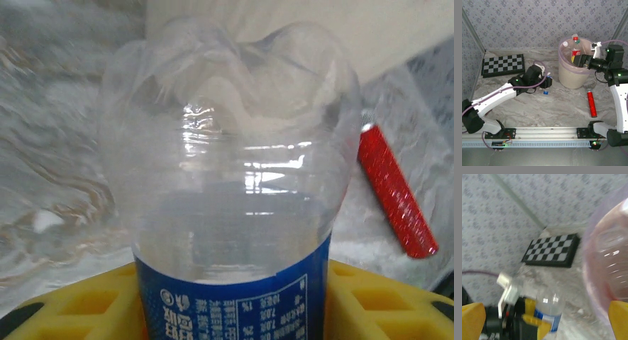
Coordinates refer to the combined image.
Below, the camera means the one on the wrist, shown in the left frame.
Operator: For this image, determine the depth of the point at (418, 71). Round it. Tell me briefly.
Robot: About 55 centimetres from the camera.
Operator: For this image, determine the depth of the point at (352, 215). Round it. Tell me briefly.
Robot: About 36 centimetres from the camera.
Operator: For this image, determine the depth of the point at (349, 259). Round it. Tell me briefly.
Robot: About 35 centimetres from the camera.
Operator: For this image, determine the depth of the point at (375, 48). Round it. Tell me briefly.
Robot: About 16 centimetres from the camera.
